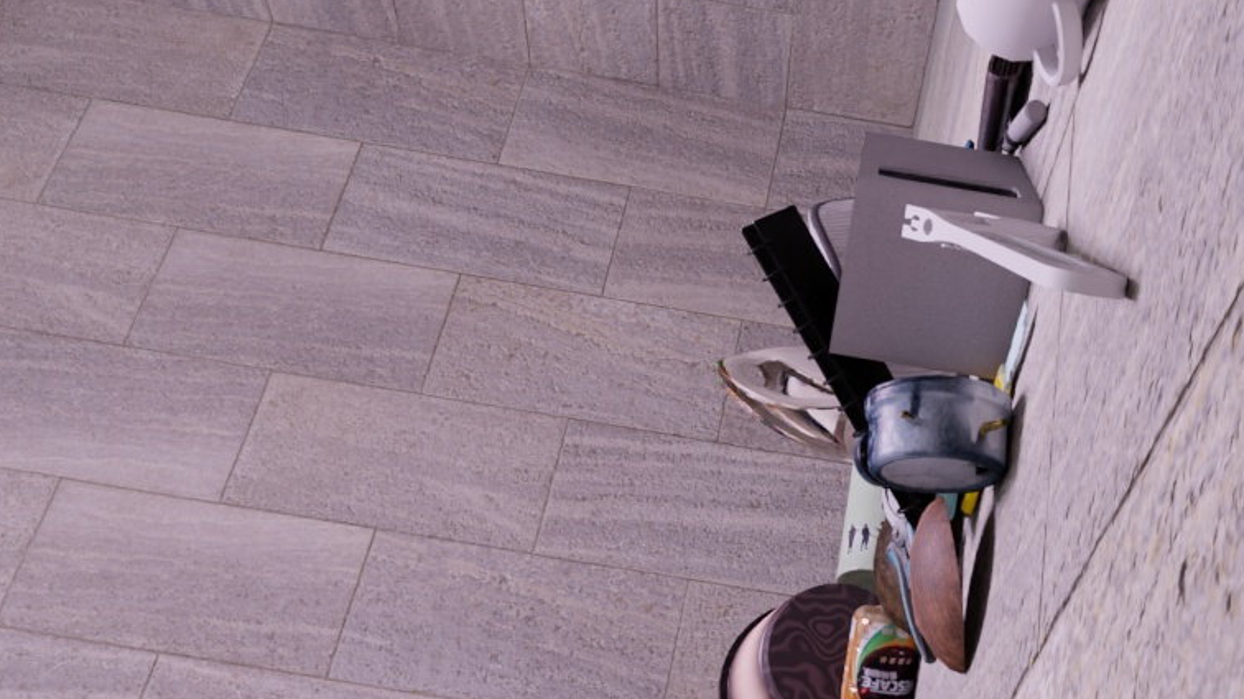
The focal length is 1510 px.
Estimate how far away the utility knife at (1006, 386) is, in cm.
95.3
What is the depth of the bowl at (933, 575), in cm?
114.1
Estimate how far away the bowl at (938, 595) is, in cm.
93.8
